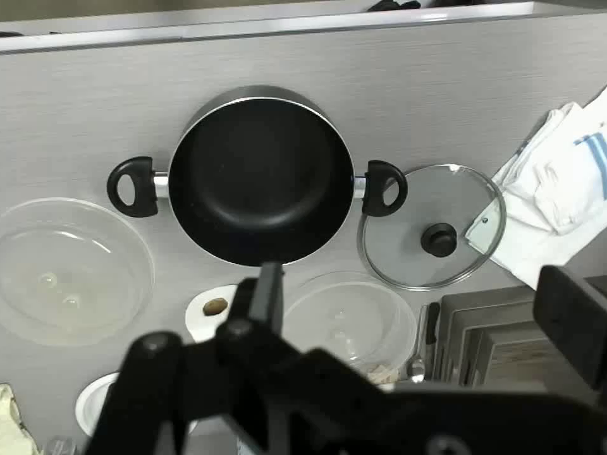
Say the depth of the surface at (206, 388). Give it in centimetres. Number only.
11

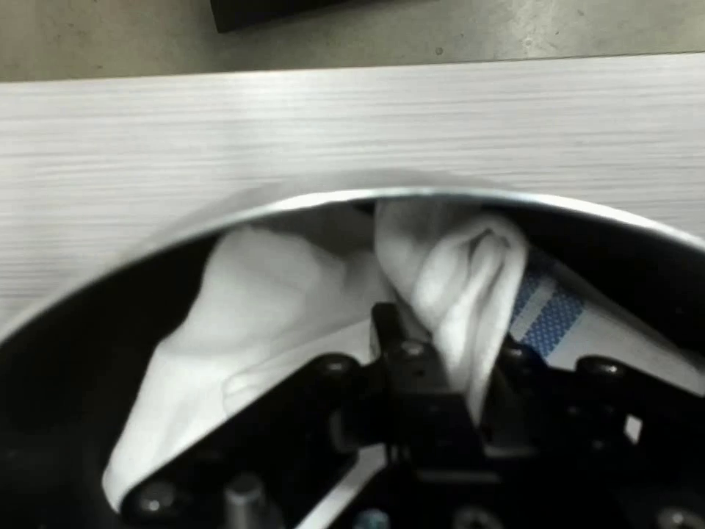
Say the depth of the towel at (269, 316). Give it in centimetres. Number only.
17

